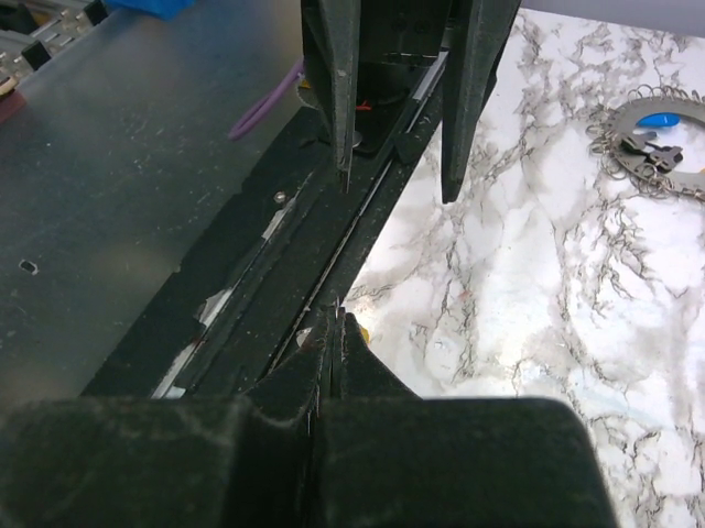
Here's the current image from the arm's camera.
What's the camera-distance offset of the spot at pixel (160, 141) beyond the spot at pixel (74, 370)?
14.5 cm
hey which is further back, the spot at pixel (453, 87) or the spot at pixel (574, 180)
The spot at pixel (574, 180)
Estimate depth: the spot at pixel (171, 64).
57.3 cm
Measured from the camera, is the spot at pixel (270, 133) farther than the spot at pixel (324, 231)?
Yes
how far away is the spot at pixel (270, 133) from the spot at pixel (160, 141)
12.7 cm
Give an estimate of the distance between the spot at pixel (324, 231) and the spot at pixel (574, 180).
25.1 cm
